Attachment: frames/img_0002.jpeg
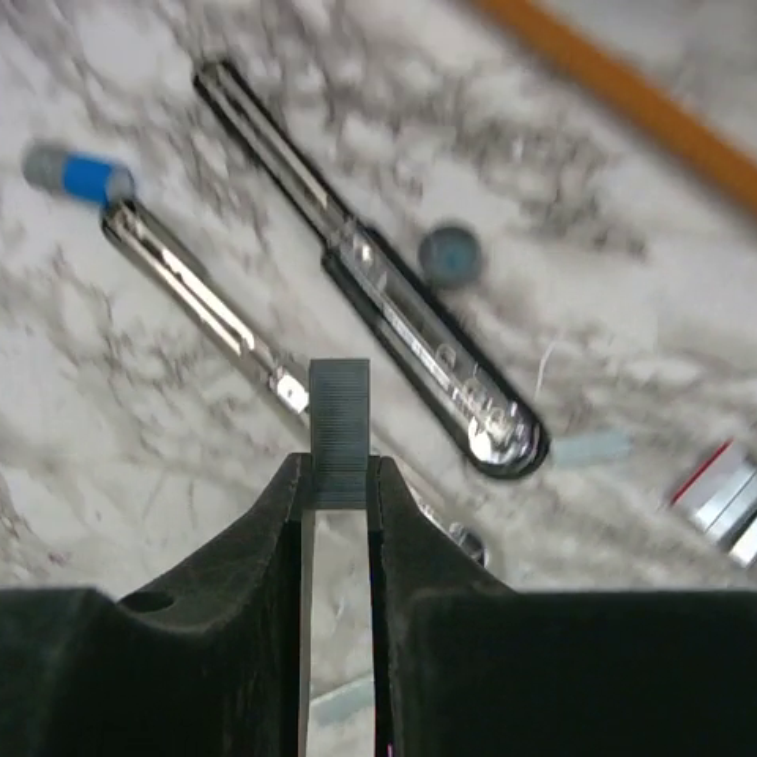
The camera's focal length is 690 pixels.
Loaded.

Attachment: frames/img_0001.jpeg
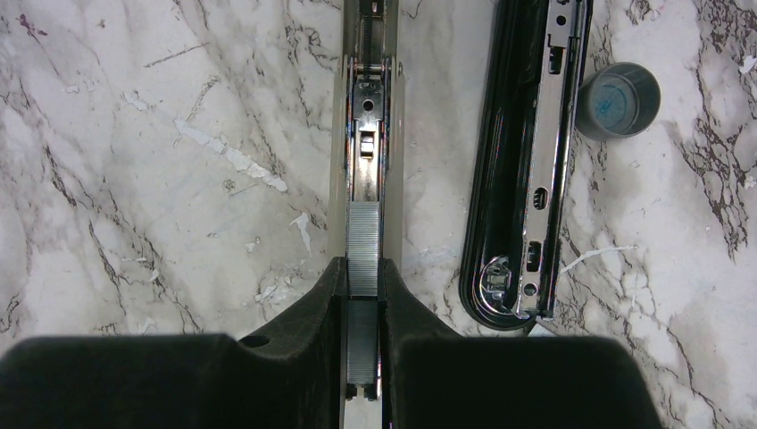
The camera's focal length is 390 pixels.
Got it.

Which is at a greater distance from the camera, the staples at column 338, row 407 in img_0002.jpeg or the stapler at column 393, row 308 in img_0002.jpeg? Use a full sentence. Depth comparison of the staples at column 338, row 407 in img_0002.jpeg and the stapler at column 393, row 308 in img_0002.jpeg: the farther is the stapler.
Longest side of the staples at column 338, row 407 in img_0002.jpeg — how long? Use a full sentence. At its longest, the staples at column 338, row 407 in img_0002.jpeg measures roughly 3 centimetres.
